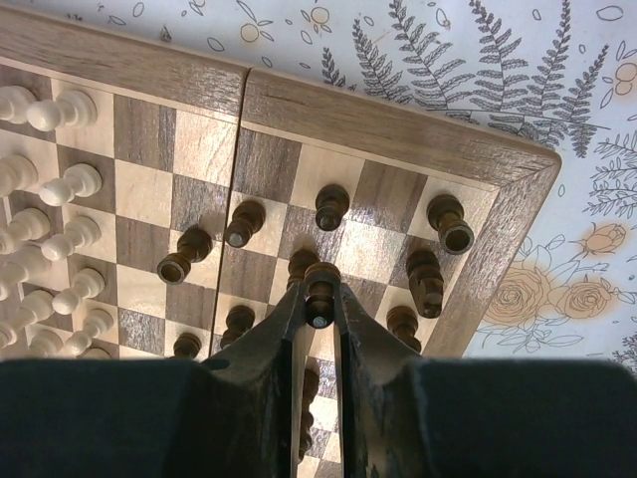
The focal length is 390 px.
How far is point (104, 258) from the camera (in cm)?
21.5
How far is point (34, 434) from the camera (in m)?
0.03
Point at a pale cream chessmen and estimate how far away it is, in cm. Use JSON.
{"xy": [74, 110], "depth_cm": 16.9}
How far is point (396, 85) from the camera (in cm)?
18.4
